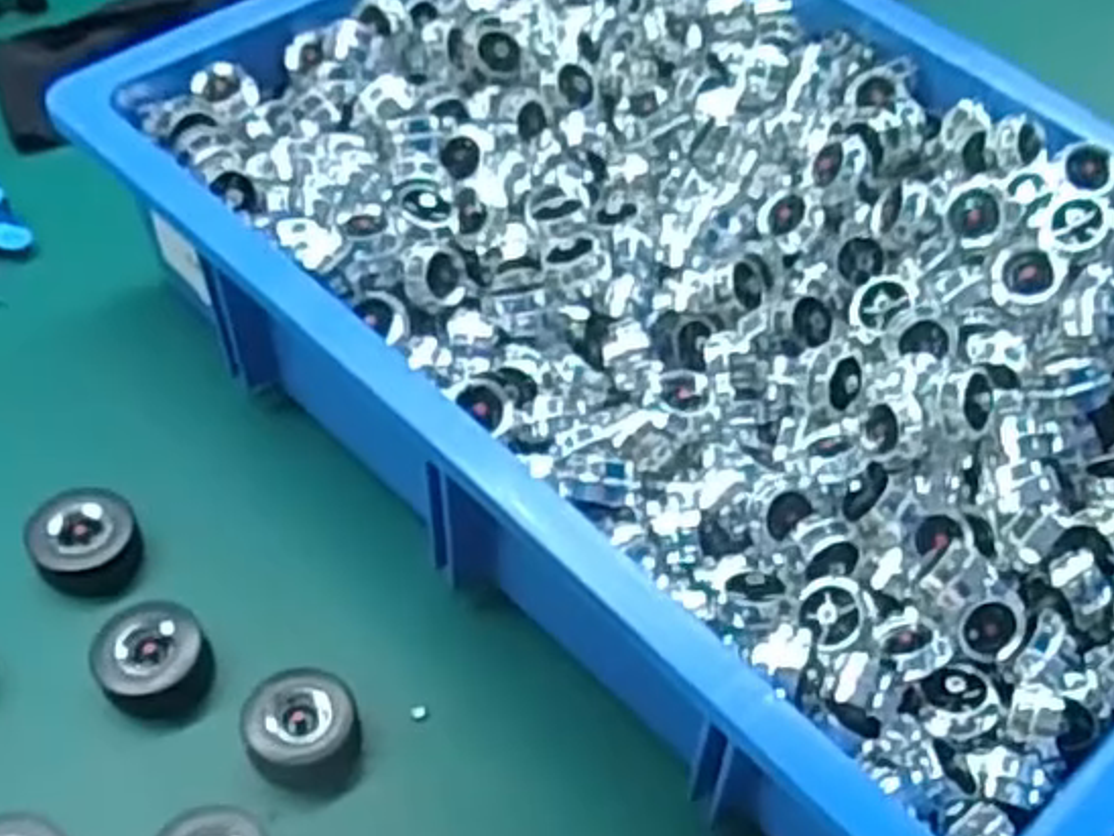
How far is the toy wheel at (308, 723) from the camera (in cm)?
43.5
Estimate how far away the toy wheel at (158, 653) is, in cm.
44.3
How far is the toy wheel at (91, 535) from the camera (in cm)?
46.8
